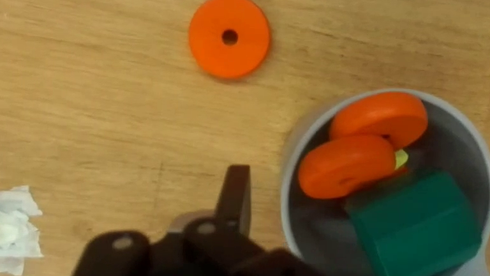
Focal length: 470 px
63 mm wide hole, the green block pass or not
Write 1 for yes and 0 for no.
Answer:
1
